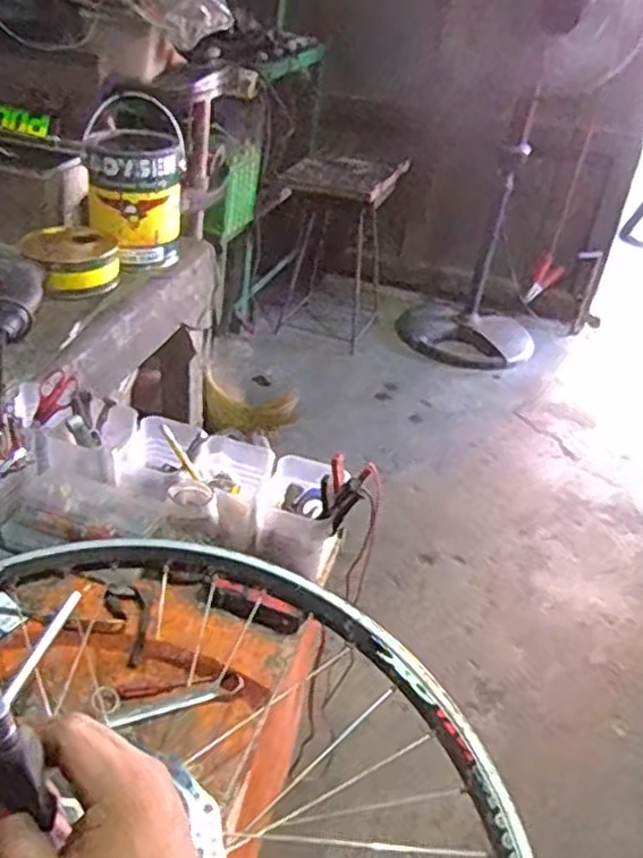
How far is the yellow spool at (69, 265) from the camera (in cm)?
132.7
